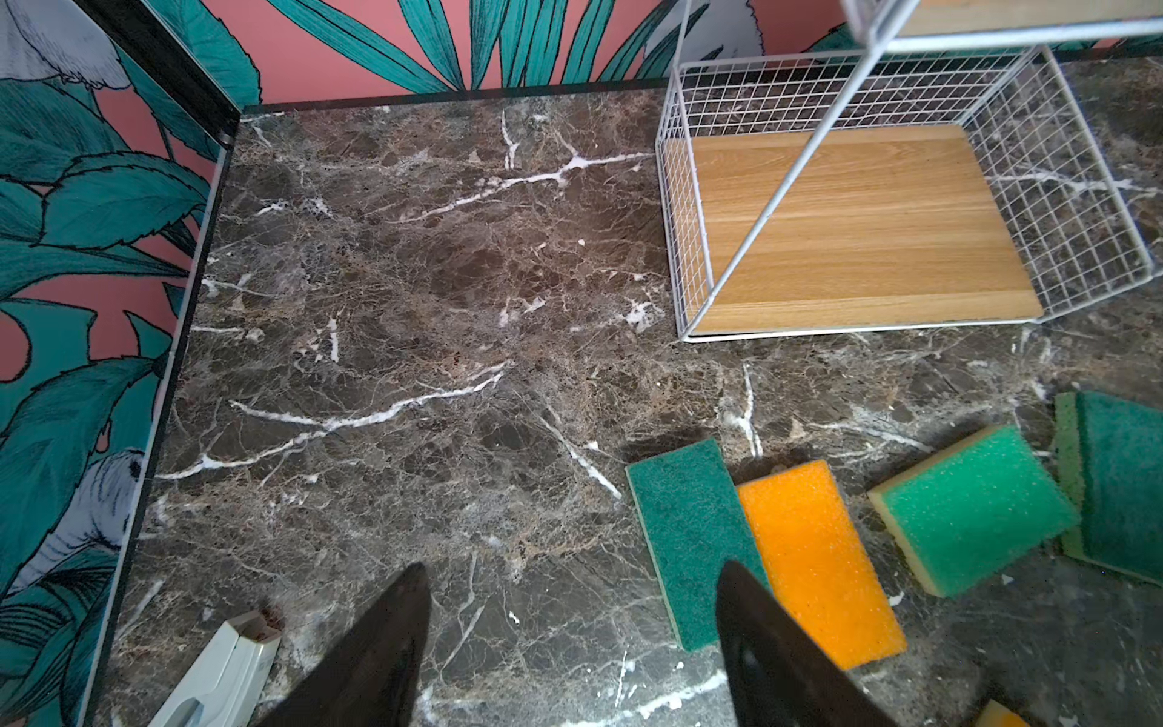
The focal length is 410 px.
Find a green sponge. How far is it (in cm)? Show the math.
Pixel: (692, 516)
Endpoints: (654, 560), (749, 529)
Span in pixels = sqrt((749 - 654)^2 + (560 - 529)^2) = 100 px
Actual span ≈ 7.0 cm
Depth = focal length * actual span / span in pixels = 410 * 7.0 / 100 = 28.7 cm
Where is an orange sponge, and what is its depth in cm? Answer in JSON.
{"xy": [818, 564], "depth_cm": 27.8}
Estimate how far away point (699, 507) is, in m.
0.289
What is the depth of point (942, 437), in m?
0.321
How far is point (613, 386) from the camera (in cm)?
33.9
